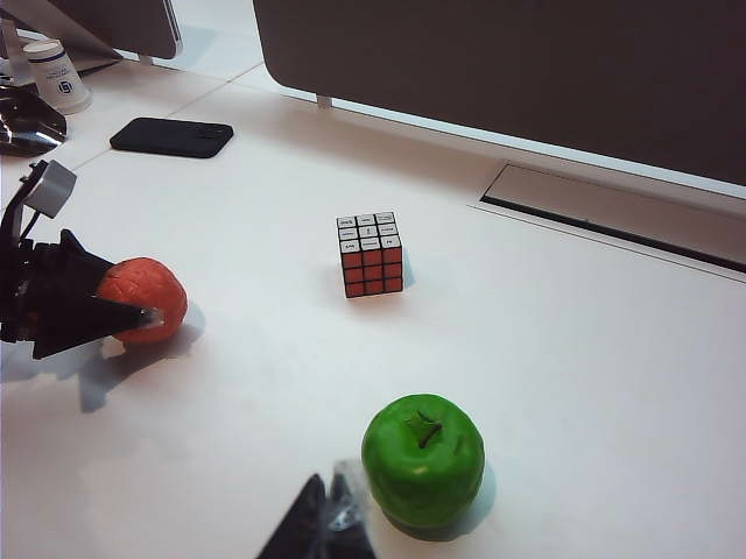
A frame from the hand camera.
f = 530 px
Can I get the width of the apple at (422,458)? 7.5 cm
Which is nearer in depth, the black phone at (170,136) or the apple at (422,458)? the apple
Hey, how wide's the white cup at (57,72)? 6.3 cm
